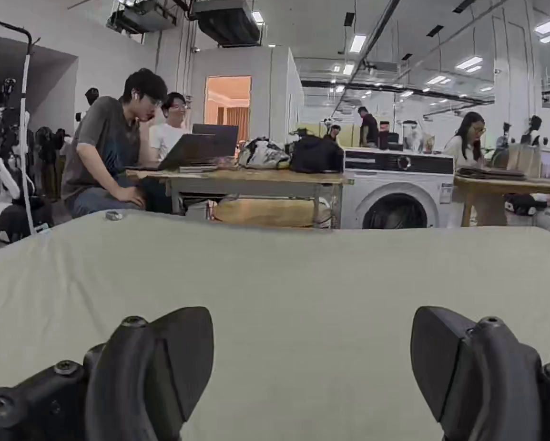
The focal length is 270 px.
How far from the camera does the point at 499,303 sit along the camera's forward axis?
41.7cm

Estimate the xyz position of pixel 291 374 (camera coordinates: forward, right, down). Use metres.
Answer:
(0.332, 0.017, 0.209)

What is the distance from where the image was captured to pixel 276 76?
5547mm

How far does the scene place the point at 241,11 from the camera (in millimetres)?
4001

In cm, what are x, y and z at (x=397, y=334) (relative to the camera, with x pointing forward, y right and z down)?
(39.5, 19.4, 19.4)

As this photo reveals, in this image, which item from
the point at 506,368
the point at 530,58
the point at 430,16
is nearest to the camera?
the point at 506,368

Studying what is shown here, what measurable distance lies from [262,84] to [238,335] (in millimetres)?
6115

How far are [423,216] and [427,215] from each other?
2.2cm

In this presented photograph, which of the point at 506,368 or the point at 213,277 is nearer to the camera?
the point at 506,368

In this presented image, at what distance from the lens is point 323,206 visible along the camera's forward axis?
1351 millimetres

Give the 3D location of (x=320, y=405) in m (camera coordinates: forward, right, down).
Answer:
(0.280, 0.047, 0.226)

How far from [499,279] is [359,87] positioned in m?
7.931

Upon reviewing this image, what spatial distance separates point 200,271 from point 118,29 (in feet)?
20.416

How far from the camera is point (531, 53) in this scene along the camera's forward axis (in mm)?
3445

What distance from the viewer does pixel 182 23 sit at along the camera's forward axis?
475.2cm

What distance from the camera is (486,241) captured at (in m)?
0.753

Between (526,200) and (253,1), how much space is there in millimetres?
7645

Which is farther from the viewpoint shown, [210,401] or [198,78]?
[198,78]

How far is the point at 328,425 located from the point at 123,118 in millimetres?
1544

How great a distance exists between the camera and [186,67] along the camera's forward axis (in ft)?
17.562

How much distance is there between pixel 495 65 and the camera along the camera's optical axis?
4262 millimetres

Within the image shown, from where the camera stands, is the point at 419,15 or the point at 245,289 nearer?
the point at 245,289

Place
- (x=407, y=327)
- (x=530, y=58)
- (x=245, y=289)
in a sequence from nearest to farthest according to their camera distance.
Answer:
(x=407, y=327), (x=245, y=289), (x=530, y=58)
